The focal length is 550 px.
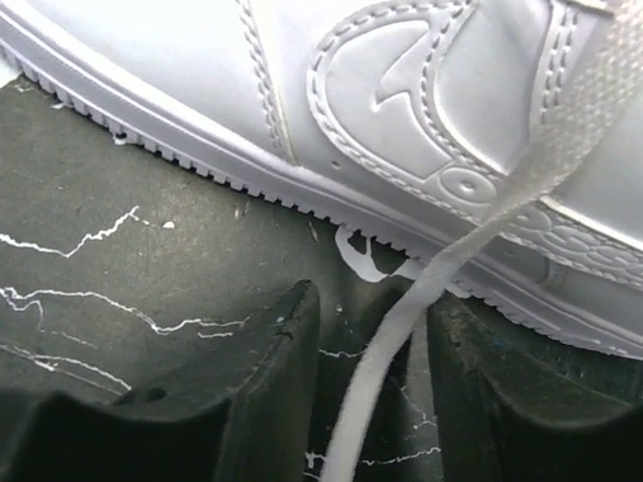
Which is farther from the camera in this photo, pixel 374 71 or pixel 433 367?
pixel 433 367

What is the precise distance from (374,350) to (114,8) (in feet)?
0.344

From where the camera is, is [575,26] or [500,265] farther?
[500,265]

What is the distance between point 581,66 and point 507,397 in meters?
0.049

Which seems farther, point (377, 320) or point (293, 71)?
point (377, 320)

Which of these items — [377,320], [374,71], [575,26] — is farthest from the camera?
[377,320]

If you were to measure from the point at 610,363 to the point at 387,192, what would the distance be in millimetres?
109

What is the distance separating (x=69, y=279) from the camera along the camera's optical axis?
14.6cm

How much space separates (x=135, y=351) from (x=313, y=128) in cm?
7.7

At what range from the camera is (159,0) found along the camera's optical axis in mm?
108

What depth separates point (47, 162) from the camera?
14.8cm

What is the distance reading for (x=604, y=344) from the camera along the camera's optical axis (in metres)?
0.143

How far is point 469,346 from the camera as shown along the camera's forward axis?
98mm

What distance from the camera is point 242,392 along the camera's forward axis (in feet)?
0.261

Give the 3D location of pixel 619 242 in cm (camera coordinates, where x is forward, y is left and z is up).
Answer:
(9.2, -5.3, 0.0)

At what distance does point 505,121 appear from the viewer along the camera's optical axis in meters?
0.088

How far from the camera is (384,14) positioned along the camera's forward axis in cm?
8.9

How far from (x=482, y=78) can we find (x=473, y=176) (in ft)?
0.063

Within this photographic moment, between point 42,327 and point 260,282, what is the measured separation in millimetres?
54

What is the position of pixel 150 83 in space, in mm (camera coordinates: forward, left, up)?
(122, 36, 34)

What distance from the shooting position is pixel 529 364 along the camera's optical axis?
0.090 metres

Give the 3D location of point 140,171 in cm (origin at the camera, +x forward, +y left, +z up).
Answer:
(15.2, 4.8, 1.8)

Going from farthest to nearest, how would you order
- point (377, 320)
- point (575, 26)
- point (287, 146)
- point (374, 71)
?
point (377, 320) > point (287, 146) > point (374, 71) > point (575, 26)
